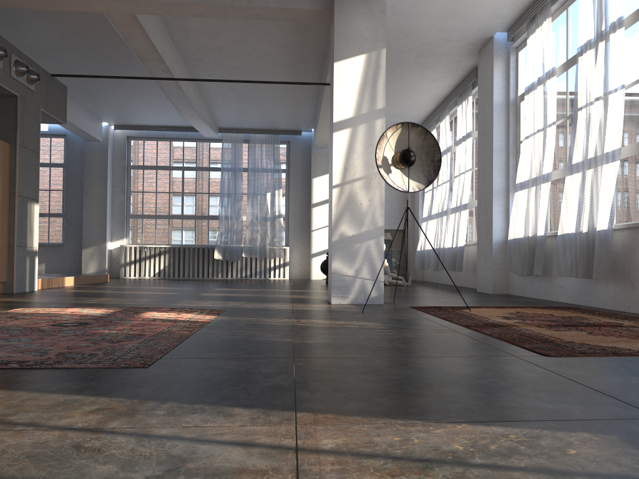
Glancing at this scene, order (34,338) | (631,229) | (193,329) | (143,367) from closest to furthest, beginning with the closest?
(143,367), (34,338), (193,329), (631,229)

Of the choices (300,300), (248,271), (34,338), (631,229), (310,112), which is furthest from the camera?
(248,271)

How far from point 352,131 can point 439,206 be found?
21.0 feet

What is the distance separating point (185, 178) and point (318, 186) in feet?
11.7

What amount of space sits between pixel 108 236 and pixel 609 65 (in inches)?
487

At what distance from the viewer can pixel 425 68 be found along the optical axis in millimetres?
9966

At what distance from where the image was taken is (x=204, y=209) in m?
14.7

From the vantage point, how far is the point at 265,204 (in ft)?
48.0

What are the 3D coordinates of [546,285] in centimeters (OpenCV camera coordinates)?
(263, 45, 715)

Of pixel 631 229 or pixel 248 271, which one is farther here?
pixel 248 271

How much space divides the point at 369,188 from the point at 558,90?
300 centimetres

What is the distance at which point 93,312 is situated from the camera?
461cm

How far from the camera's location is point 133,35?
745 centimetres

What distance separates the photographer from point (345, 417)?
1.64 m

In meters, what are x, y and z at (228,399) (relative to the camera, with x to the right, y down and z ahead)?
(-0.38, 0.49, 1.85)

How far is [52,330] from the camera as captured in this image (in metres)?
3.50

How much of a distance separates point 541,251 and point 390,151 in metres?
2.52

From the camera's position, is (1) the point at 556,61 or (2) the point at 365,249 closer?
(2) the point at 365,249

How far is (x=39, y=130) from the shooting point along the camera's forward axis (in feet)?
26.9

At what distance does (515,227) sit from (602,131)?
2.21 metres

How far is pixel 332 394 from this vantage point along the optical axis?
1.93 meters

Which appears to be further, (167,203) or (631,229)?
(167,203)

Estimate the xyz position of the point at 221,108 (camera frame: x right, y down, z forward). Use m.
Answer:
(-2.80, -3.28, 12.70)
